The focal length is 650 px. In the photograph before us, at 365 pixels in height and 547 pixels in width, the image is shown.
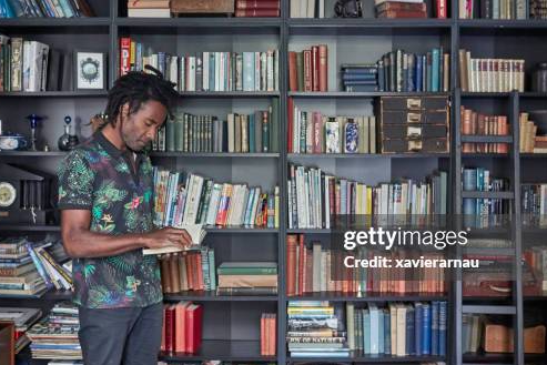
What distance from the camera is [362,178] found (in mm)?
3597

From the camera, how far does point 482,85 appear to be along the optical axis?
333cm

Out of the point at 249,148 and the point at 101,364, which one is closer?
the point at 101,364

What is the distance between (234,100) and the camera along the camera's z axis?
11.7 feet

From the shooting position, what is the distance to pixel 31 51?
3256 millimetres

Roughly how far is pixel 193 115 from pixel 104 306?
126cm

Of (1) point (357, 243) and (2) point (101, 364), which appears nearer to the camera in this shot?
(2) point (101, 364)

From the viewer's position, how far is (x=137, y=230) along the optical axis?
2.46 m

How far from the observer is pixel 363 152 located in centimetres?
334

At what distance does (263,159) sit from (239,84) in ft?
1.54

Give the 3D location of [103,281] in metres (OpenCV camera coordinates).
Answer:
(-0.62, 0.36, 2.36)

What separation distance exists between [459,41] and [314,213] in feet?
4.18

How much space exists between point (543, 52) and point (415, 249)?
1.32 m

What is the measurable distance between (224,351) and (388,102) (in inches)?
60.1

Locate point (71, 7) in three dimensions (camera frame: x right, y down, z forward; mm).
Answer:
(-1027, -892, 3281)

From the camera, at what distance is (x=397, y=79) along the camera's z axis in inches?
131

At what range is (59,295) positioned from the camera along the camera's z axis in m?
3.24

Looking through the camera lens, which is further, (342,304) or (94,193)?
(342,304)

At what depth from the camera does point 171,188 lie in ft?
10.8

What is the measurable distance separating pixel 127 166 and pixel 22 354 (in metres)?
1.44

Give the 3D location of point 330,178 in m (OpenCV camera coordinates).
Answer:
(0.29, -0.02, 3.32)
